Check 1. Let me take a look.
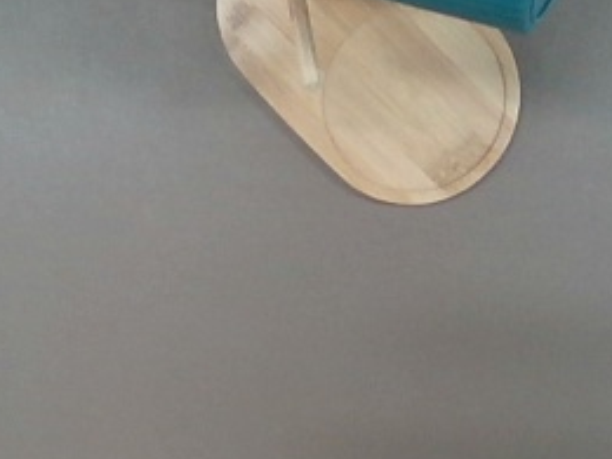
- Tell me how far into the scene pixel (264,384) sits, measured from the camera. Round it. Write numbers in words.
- twenty-five inches
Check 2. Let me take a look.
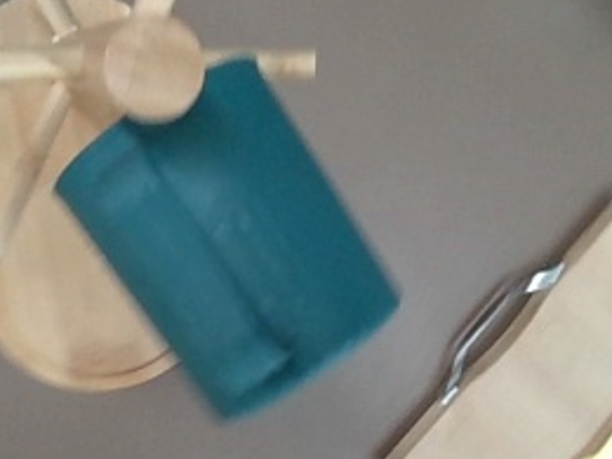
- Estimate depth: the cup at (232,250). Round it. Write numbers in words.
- ten inches
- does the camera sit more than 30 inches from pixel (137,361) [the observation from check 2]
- no
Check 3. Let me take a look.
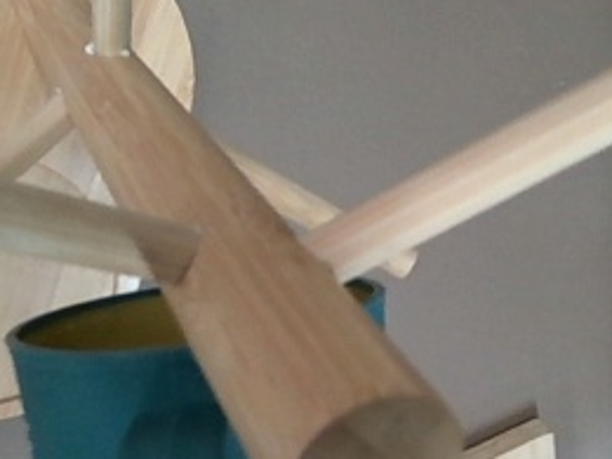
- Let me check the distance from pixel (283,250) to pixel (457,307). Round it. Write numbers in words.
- fifteen inches
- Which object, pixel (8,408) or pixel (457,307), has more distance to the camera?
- pixel (457,307)
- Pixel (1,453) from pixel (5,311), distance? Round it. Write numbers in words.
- three inches
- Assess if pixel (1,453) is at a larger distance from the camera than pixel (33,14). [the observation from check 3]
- yes
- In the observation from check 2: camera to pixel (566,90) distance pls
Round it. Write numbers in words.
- twenty-three inches
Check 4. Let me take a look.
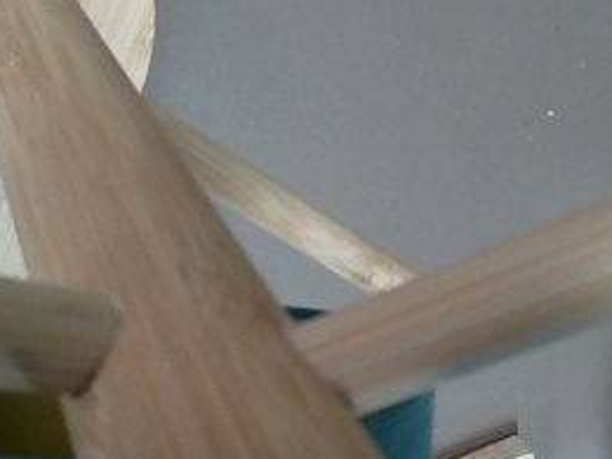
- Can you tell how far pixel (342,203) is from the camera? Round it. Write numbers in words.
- fifteen inches
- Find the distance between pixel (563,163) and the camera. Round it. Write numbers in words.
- seventeen inches
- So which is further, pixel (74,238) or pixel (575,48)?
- pixel (575,48)
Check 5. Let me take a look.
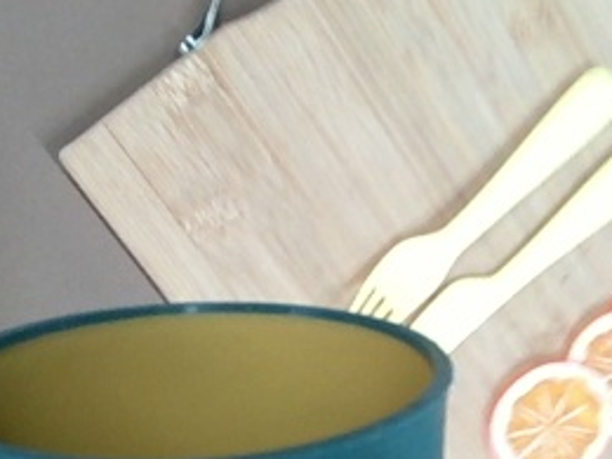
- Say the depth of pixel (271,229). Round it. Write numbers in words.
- fourteen inches
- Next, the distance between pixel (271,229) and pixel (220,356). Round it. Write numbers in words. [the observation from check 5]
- eight inches
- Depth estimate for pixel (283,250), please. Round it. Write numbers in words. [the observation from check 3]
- five inches
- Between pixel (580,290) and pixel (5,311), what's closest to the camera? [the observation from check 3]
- pixel (5,311)
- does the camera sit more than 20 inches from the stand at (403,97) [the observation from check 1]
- yes
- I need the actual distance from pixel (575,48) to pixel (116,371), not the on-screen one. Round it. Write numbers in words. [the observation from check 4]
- fourteen inches
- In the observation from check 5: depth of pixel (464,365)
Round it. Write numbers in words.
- fifteen inches
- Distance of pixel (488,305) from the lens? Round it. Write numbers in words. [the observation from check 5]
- fifteen inches
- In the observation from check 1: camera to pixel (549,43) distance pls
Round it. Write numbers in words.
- twenty-five inches
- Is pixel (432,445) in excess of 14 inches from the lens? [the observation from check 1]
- yes
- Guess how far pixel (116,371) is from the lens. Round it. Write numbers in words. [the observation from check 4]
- three inches
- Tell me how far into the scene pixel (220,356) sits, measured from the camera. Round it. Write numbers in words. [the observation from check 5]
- six inches
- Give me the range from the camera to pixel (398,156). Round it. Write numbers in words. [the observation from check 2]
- twenty-two inches
